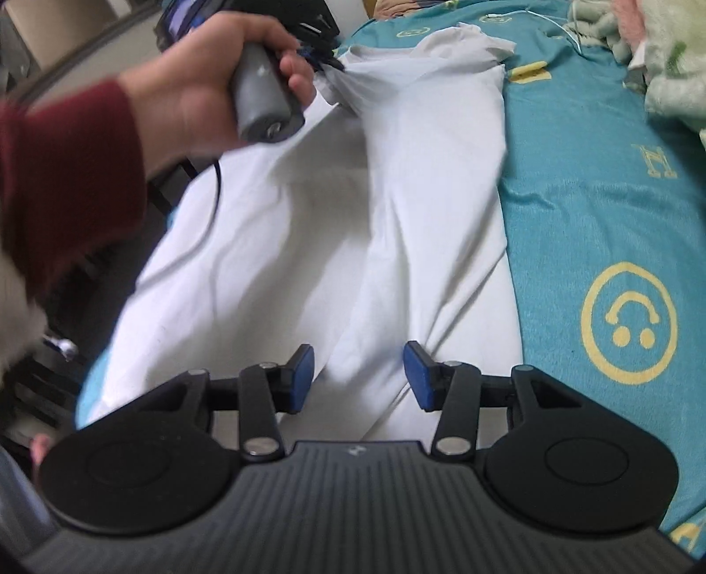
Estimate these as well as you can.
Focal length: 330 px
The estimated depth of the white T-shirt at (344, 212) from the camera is 9.8 inches.
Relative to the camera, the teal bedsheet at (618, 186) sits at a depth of 7.4 inches.
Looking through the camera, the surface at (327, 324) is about 7.4 inches away.
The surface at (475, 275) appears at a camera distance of 7.0 inches.
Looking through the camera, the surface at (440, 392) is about 3.8 inches away.
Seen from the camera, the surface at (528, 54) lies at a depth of 13.7 inches.
